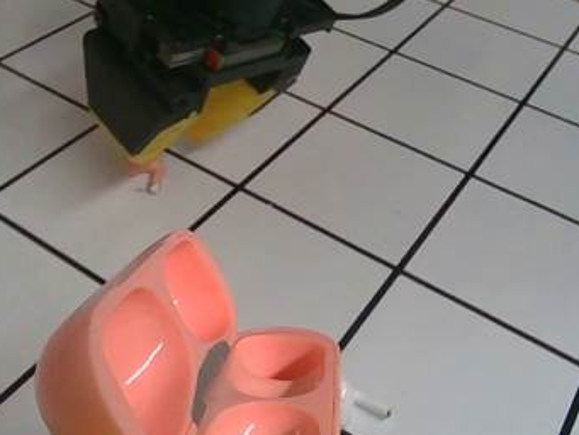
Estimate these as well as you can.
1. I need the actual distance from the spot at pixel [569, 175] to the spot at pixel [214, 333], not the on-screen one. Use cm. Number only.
36.6
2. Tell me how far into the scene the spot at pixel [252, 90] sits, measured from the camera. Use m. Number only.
0.340
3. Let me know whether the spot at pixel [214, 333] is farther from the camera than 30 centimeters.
No
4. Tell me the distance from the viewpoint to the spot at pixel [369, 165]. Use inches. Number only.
16.2
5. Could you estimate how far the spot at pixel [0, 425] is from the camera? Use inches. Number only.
10.1
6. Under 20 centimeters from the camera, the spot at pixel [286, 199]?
No
